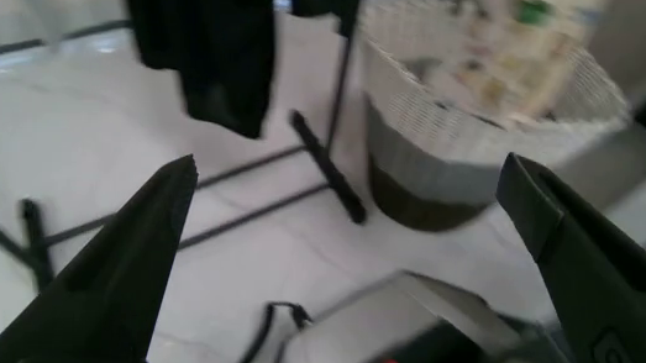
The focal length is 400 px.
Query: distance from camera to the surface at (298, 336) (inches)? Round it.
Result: 25
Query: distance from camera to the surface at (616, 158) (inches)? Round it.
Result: 52
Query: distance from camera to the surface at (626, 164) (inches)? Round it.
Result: 52
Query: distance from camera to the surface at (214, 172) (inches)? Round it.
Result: 42
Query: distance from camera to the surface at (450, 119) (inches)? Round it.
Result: 28
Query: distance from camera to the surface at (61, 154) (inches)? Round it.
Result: 41
